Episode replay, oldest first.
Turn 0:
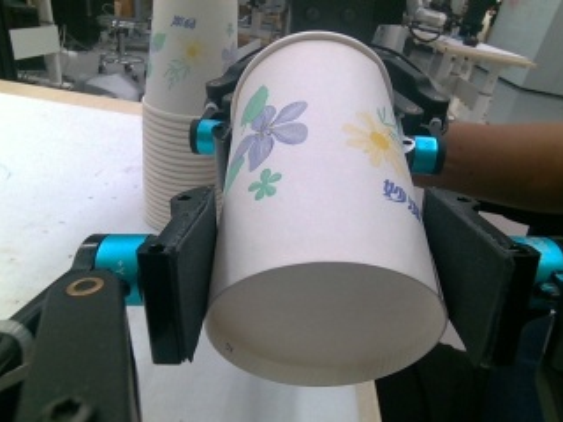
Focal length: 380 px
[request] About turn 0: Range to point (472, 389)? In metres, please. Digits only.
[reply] 0.335
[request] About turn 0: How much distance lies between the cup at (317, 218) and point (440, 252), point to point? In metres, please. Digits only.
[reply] 0.035
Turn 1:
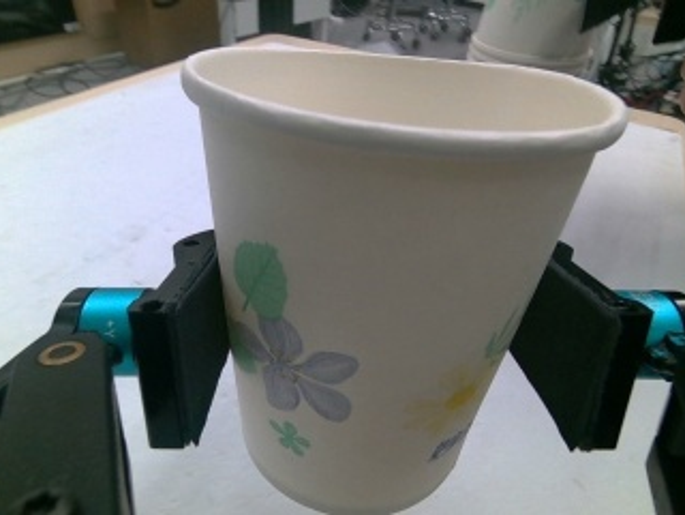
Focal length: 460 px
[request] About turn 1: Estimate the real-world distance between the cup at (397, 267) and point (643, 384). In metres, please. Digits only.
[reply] 0.208
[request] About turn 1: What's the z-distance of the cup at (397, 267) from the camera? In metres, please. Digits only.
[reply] 0.059
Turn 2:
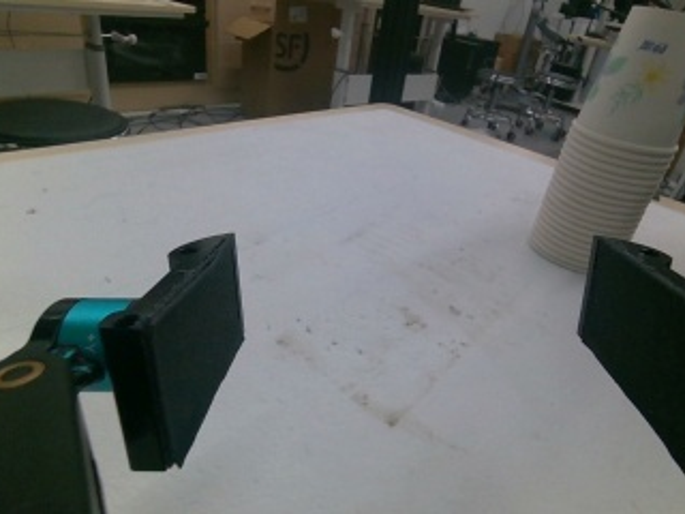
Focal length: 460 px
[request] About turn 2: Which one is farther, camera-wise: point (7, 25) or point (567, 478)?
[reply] point (7, 25)
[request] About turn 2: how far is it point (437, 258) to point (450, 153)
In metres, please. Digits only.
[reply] 0.273
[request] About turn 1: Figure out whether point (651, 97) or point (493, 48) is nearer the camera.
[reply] point (493, 48)
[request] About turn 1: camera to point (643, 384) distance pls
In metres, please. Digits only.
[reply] 0.213
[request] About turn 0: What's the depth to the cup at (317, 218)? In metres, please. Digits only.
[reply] 0.080
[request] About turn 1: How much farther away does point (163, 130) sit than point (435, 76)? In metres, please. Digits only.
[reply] 0.301
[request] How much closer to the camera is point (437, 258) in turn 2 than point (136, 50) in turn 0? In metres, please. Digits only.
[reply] 3.116
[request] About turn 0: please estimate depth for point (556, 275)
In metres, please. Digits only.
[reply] 0.079
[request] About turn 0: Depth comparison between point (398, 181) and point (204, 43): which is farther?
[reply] point (204, 43)
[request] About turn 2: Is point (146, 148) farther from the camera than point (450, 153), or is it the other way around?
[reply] point (450, 153)
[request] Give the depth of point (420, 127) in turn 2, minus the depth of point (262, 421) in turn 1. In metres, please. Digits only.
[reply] 0.566
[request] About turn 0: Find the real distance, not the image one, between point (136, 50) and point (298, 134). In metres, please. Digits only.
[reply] 3.882
